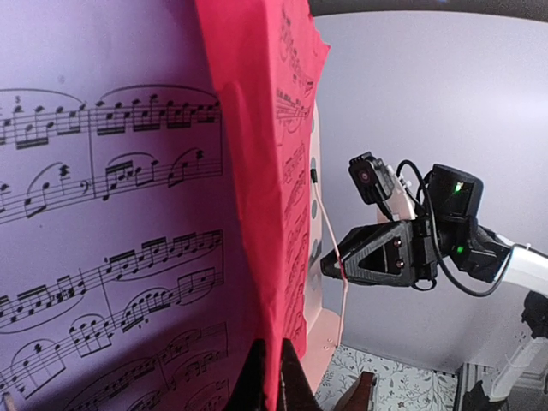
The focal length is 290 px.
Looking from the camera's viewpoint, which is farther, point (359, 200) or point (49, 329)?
point (359, 200)

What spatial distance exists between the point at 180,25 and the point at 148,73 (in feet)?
0.065

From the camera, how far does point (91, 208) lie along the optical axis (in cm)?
7.2

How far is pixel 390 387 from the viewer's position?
2.068 feet

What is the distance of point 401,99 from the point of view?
1.999 ft

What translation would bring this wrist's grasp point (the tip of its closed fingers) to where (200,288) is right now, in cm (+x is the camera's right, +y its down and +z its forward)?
(-2.9, -1.7, 1.8)

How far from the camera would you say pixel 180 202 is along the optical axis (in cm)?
9.6

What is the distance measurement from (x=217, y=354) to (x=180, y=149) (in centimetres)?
9.9

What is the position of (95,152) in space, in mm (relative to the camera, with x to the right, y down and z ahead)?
(-49, -13, 70)

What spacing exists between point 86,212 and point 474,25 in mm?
752

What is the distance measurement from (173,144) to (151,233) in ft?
0.098

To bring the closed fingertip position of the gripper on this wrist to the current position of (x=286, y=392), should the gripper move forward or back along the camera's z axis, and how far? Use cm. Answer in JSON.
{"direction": "back", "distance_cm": 3.2}

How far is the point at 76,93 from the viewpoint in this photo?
61 mm

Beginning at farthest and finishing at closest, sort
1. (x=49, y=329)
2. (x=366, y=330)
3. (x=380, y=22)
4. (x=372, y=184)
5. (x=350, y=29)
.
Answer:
(x=366, y=330), (x=350, y=29), (x=380, y=22), (x=372, y=184), (x=49, y=329)

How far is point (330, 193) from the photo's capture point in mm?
771

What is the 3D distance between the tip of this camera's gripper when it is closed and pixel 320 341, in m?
0.238

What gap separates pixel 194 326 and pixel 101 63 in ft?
0.340

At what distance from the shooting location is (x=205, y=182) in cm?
10.3

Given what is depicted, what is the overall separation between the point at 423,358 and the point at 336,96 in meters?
0.792

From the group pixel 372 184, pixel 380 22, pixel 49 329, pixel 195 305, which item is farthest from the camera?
pixel 380 22

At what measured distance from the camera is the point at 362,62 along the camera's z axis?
0.632 meters

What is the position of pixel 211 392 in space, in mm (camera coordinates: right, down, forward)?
(-32, 103, 132)

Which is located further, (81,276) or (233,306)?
(233,306)

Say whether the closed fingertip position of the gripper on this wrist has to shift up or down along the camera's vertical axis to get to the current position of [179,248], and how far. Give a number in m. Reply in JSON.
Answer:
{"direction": "up", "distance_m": 0.035}

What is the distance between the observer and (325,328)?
32.0 cm

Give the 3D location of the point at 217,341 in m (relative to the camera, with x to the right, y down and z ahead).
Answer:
(-0.026, 0.066, 0.126)
